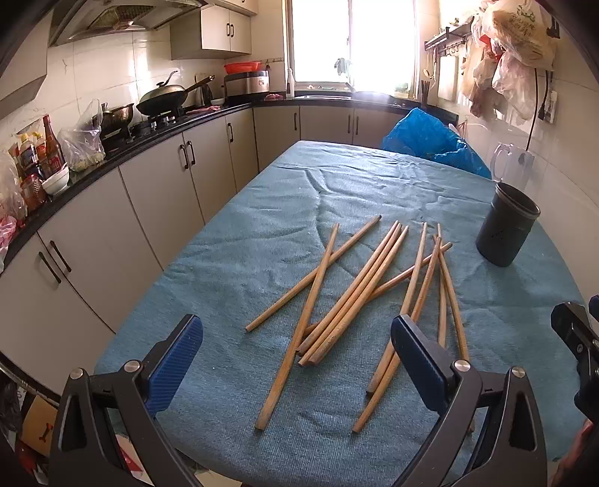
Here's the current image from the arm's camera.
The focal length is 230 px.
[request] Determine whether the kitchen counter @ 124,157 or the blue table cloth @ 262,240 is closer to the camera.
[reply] The blue table cloth.
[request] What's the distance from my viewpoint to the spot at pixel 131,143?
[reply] 68.1 cm.
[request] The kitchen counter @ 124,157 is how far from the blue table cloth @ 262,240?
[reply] 76.0 cm.
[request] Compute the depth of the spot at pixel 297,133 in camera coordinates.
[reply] 148.0 cm.
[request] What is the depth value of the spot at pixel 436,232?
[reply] 29.3 cm.
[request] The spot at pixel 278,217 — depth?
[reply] 32.0 cm.
